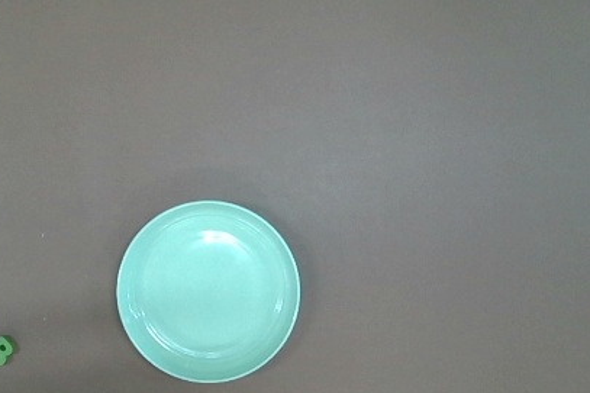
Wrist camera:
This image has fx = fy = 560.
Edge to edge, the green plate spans 0.196 meters.
